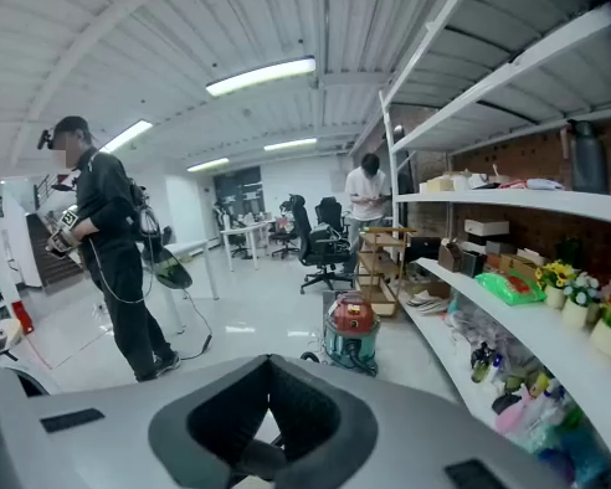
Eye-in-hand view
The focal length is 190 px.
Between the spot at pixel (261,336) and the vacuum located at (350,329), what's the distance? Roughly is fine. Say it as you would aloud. eighty-two centimetres
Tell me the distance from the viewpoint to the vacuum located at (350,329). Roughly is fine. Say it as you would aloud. ninety-three centimetres
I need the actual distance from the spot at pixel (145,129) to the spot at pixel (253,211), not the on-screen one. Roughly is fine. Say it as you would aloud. two hundred ninety-eight centimetres
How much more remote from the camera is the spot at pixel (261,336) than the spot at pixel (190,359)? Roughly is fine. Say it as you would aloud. thirty-one centimetres
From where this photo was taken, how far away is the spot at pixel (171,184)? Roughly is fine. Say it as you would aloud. four hundred ten centimetres
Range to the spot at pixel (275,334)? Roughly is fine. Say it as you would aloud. one hundred forty-three centimetres
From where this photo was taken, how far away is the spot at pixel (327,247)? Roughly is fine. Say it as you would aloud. two hundred one centimetres
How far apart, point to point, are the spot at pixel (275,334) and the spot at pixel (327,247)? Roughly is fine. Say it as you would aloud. one hundred three centimetres
